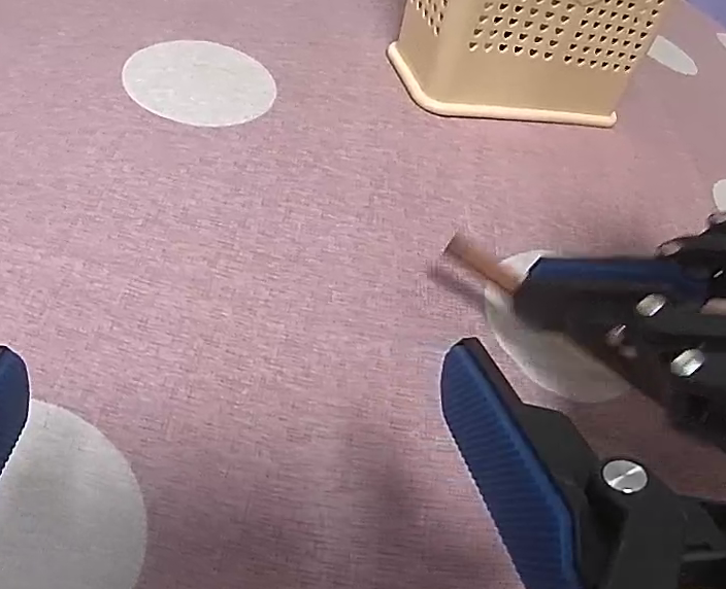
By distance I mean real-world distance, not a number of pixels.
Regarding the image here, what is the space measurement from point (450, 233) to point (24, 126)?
0.175m

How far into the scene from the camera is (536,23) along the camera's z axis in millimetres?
268

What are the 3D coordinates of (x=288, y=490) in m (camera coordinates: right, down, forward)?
(-0.018, 0.053, 0.164)

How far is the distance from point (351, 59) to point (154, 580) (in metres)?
0.262

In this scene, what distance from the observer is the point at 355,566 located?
6.15 inches

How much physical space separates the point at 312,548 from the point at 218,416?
0.150 ft

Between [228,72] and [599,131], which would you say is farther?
[599,131]

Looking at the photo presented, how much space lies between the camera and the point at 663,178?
31.8 centimetres

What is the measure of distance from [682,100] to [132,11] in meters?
0.368

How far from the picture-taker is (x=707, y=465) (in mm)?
205

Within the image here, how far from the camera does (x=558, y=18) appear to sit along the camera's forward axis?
267 mm

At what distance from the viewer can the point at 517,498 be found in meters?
0.092

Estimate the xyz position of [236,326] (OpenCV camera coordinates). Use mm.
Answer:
(-38, 10, 192)

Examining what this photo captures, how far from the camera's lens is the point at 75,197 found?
0.204 metres

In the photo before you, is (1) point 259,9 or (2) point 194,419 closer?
(2) point 194,419

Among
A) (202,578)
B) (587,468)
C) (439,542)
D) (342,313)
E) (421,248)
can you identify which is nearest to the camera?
(587,468)

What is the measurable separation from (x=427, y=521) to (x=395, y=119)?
0.182 meters

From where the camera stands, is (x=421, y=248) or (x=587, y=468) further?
(x=421, y=248)

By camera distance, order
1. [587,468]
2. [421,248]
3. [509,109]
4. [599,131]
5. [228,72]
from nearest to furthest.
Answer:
1. [587,468]
2. [421,248]
3. [228,72]
4. [509,109]
5. [599,131]

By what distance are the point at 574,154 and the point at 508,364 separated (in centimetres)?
14.5

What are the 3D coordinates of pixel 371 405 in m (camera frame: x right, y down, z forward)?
(0.003, 0.033, 0.188)

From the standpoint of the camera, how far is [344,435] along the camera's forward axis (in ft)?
0.589

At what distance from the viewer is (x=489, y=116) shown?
302 millimetres
